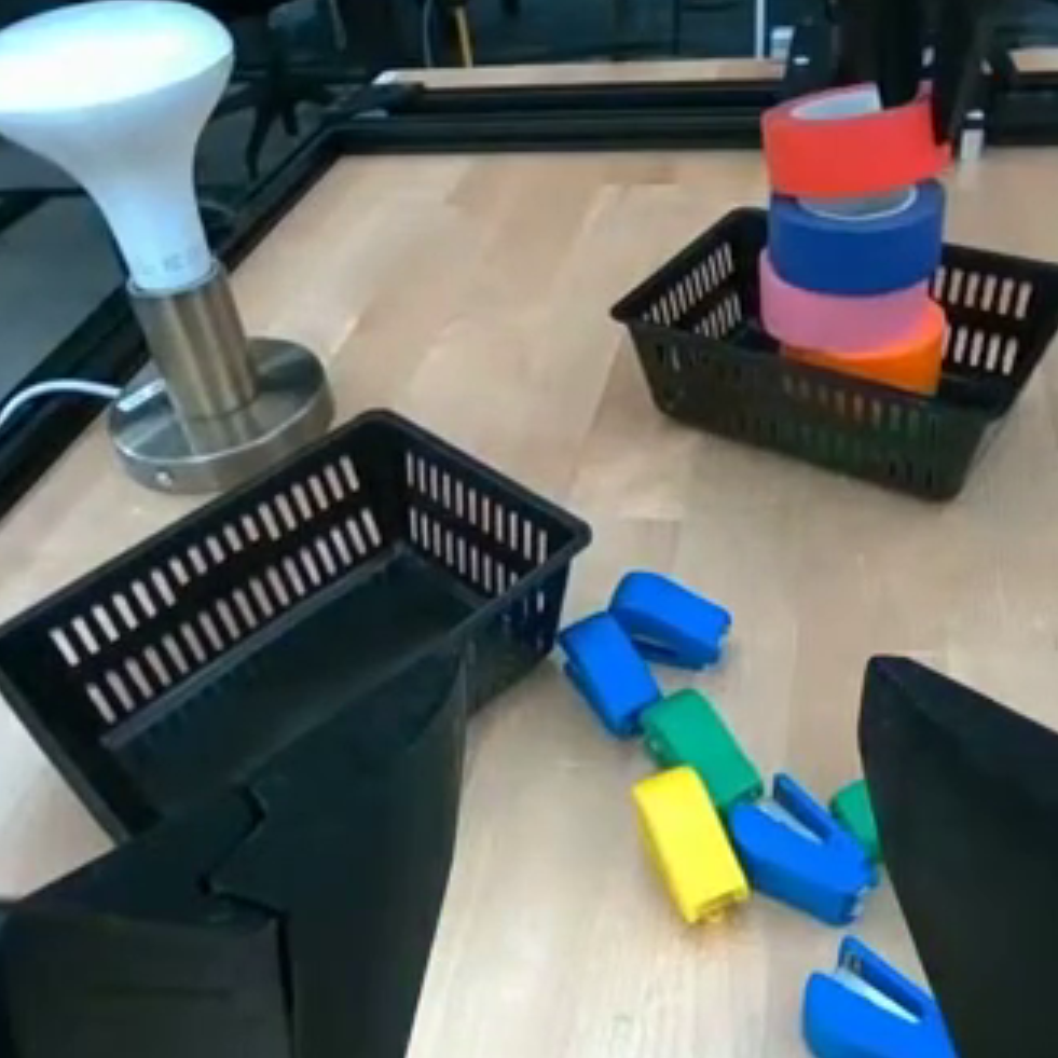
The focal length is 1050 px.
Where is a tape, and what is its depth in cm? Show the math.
Location: (852, 247)
Endpoints: (771, 252), (939, 234)
Size in pixels = sqrt((939 - 771)**2 + (252 - 234)**2) = 169 px
True size ~ 5.8 cm
Distance from the camera = focal length * true size / size in pixels = 1050 * 5.8 / 169 = 36.0 cm
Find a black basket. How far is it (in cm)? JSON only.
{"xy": [881, 431], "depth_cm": 38.3}
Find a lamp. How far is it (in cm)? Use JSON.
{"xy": [95, 82], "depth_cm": 36.1}
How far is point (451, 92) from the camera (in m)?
0.79
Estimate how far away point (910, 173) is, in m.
0.35
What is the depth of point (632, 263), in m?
0.57
